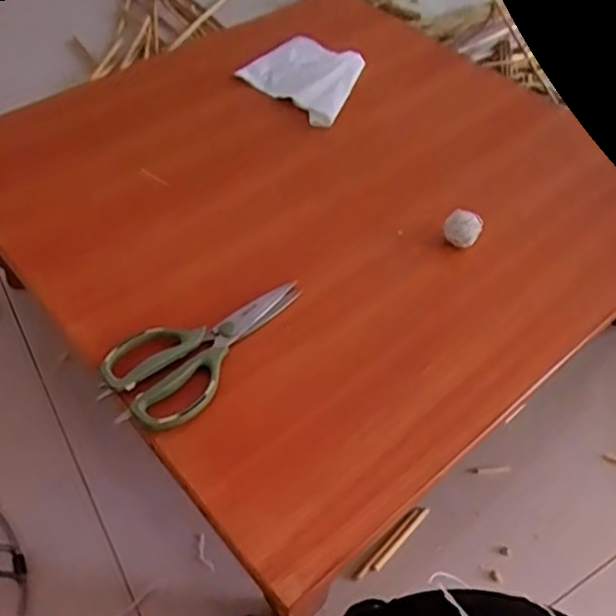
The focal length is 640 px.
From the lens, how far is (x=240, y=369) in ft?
1.940

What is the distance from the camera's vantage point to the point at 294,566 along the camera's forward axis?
481 mm

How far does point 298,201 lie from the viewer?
730 millimetres

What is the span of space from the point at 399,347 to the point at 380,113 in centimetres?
37.6

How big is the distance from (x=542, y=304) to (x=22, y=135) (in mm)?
589

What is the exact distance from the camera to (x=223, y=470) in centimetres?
52.2

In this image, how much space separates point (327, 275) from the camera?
2.176ft

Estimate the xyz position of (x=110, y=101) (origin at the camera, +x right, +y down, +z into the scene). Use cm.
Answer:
(-21.6, -22.5, 69.9)

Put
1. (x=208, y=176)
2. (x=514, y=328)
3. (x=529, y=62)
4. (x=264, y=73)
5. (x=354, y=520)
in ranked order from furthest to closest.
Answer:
(x=529, y=62) > (x=264, y=73) > (x=208, y=176) > (x=514, y=328) > (x=354, y=520)

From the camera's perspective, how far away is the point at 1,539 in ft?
2.400

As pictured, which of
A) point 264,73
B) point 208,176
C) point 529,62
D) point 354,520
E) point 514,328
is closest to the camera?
point 354,520

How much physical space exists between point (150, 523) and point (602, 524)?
1.729ft

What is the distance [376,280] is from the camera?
2.136ft

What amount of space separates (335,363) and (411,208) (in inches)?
9.27

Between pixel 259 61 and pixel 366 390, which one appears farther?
pixel 259 61

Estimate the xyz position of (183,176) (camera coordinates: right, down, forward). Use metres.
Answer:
(-0.143, -0.151, 0.738)

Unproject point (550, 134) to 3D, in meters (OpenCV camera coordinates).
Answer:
(0.307, -0.220, 0.812)

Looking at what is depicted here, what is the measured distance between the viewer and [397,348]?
60.1 centimetres

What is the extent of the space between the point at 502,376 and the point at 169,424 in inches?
12.02

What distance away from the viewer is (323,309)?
62.8cm

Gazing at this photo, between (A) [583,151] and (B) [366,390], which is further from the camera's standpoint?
(A) [583,151]

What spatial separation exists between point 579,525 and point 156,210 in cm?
61.7

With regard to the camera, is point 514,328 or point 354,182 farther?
point 354,182
